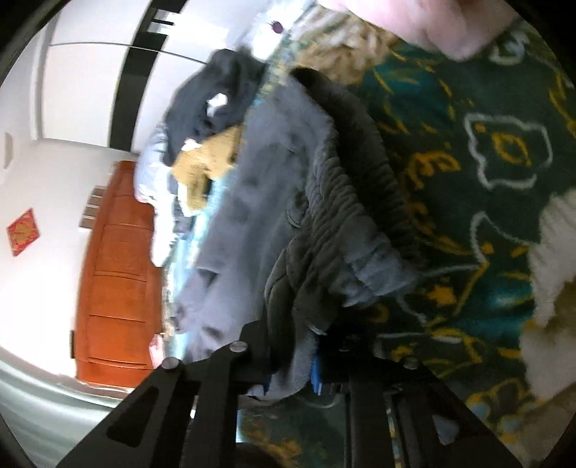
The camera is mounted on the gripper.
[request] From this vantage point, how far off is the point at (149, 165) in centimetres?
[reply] 100.3
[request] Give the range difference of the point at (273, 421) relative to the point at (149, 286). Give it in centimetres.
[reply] -99.2
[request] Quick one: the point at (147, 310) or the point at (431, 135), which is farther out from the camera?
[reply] point at (147, 310)
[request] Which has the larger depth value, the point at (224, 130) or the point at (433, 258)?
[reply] point at (224, 130)
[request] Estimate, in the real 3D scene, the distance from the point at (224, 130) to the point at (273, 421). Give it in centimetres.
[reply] 50.7
